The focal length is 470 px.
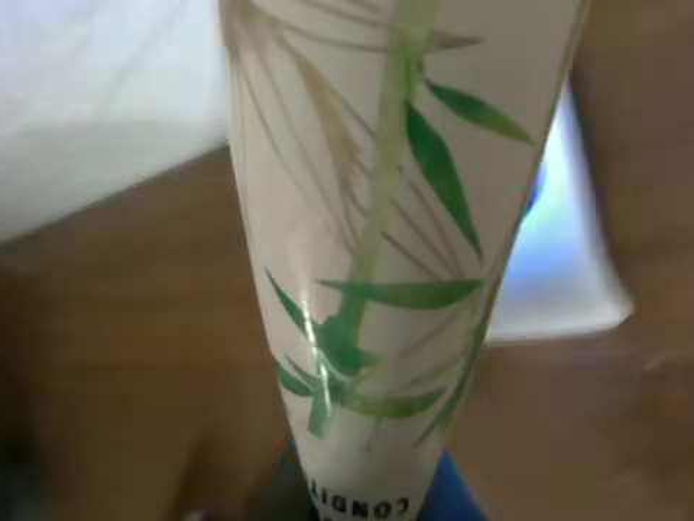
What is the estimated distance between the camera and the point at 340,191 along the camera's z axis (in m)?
0.06

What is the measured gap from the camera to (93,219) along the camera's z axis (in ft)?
1.51

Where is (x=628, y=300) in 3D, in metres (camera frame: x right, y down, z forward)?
(0.096, 0.014, 0.157)

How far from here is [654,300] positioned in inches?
6.00

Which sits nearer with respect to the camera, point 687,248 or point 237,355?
point 687,248

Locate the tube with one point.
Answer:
(393,217)

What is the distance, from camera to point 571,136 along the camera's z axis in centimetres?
17.8

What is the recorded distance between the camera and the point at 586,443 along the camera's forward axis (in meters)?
0.16

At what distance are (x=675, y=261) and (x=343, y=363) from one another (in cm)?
14.0

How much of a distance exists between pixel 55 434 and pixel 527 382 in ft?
1.39

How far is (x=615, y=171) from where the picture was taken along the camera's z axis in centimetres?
16.8

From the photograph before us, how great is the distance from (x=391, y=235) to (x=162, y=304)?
1.053 ft

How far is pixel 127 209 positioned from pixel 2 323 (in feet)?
0.97

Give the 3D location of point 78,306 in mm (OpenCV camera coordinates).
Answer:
(-249, 42, 441)

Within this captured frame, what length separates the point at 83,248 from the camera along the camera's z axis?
46.3 cm

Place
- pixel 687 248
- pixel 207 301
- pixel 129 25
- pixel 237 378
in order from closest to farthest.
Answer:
pixel 687 248
pixel 129 25
pixel 237 378
pixel 207 301

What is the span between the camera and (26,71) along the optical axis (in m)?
0.26

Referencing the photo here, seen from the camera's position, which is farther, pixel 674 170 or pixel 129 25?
pixel 129 25
